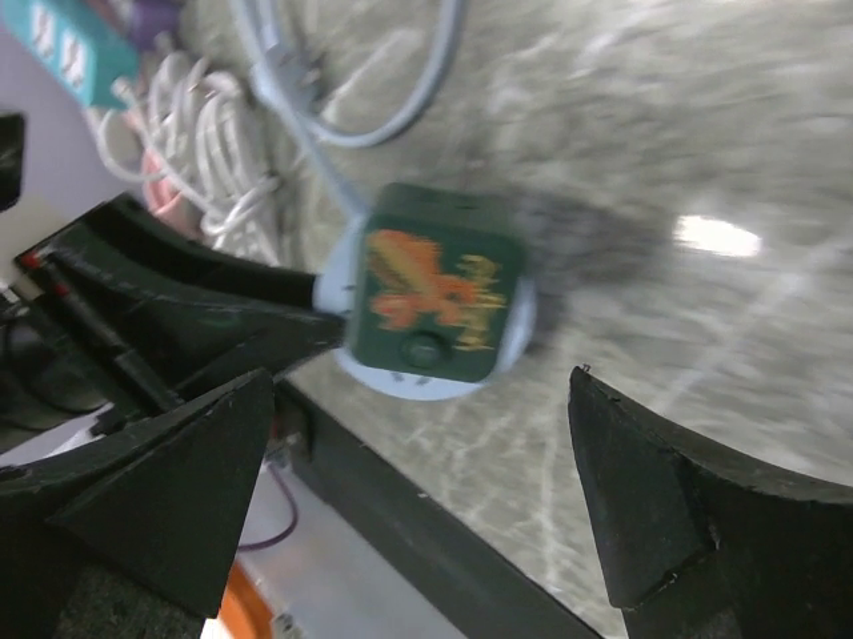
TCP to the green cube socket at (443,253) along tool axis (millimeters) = 39
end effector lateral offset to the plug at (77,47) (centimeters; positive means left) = 26.6
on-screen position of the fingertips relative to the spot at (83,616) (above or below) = above
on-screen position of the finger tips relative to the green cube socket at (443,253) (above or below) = below
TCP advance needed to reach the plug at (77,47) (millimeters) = 320
